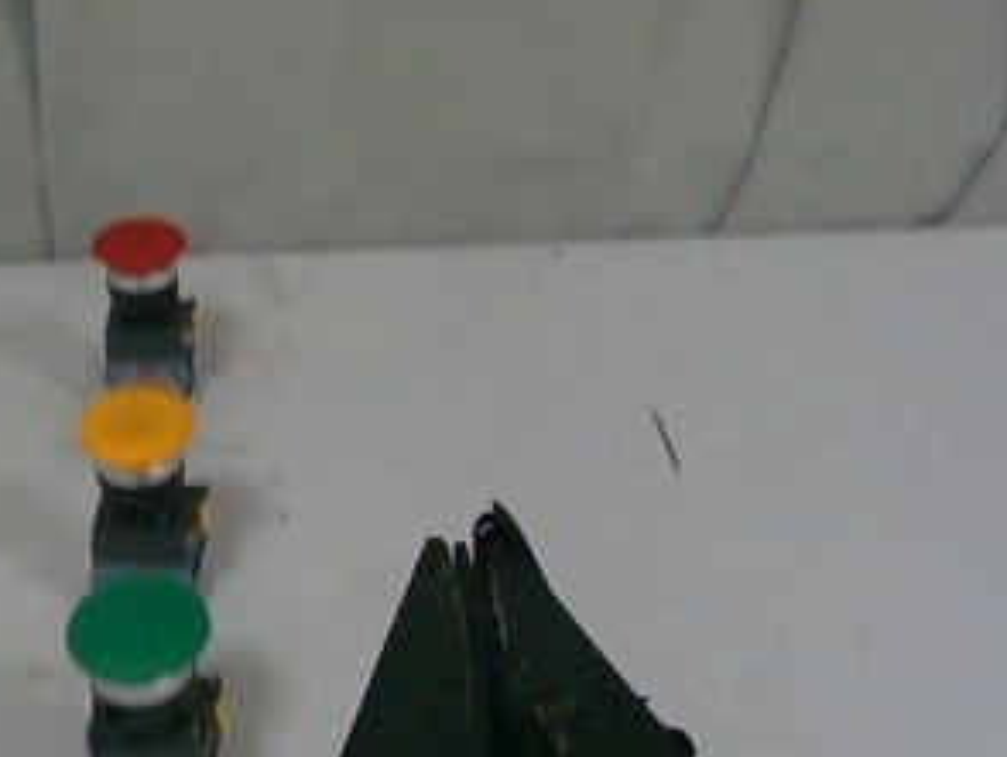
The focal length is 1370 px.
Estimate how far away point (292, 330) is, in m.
0.62
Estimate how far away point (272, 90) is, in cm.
61.9
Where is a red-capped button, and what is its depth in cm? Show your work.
Location: (145, 241)
Edge pixels: (94, 246), (183, 246)
Size in pixels = 183 - 94 = 89 px
Physical size ≈ 3.5 cm
Depth = focal length * physical size / size in pixels = 1370 * 3.5 / 89 = 53.9 cm
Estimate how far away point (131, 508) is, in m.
0.44
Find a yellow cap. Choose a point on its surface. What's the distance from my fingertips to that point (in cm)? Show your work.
Where the fingertips would meet: pixel (412, 562), depth ≈ 10.0 cm
Yellow cap: pixel (138, 426), depth ≈ 43.5 cm
Ahead = object depth - fingertip depth = 43.5 - 10.0 = 33.5 cm
Right of the fingertips ≈ -6.1 cm
Down from the fingertips ≈ 3.2 cm
Distance = sqrt(ahead^2 + right^2 + down^2) = sqrt(33.5^2 + (-6.1)^2 + 3.2^2) = 34.2 cm
